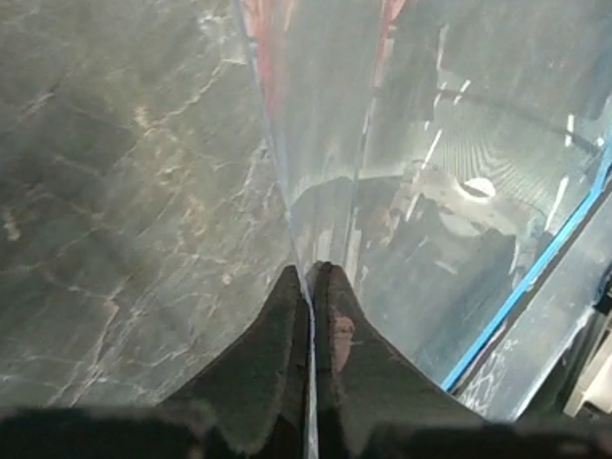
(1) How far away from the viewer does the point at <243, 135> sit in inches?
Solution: 6.2
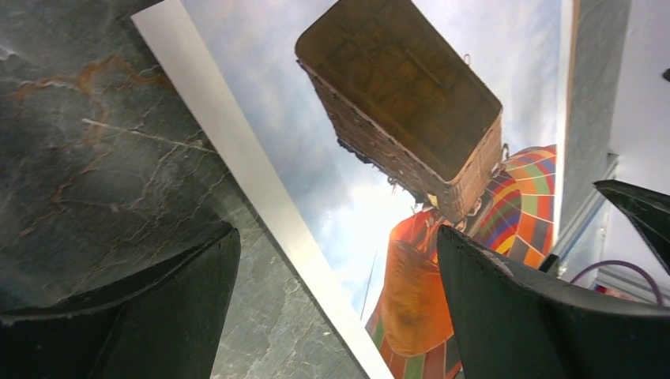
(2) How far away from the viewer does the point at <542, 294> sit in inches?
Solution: 3.0
